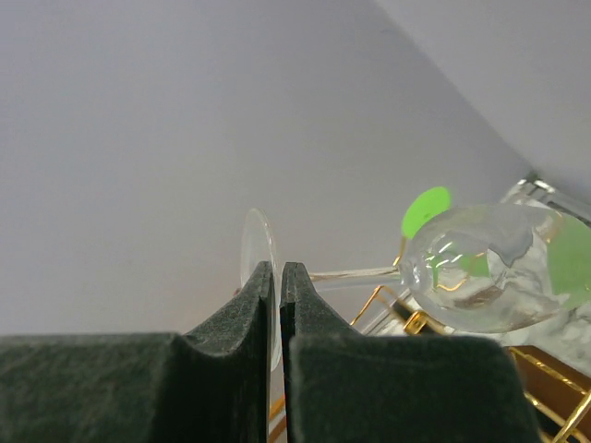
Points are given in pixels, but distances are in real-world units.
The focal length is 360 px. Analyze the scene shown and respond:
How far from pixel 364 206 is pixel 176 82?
0.390 metres

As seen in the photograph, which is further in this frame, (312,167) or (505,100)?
(312,167)

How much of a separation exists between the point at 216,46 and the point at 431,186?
1.476 ft

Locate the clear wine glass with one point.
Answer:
[476,268]

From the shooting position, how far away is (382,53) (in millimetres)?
579

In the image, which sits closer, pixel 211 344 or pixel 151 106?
pixel 211 344

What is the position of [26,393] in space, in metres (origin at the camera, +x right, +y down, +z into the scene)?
(-0.023, 0.014, 0.031)

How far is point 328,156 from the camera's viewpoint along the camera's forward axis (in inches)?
25.38

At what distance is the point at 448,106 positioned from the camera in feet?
2.054

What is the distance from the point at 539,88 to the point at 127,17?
1.816 ft

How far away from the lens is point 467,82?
1.845ft

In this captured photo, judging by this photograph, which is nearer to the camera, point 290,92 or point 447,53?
point 447,53

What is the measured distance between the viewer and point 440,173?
0.678 metres

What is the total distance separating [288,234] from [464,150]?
0.362 metres

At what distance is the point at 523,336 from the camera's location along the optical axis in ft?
1.728

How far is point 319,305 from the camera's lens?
9.6cm

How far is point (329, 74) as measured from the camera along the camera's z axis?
58.5cm

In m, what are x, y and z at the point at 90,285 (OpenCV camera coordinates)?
(-0.408, 0.123, 0.714)
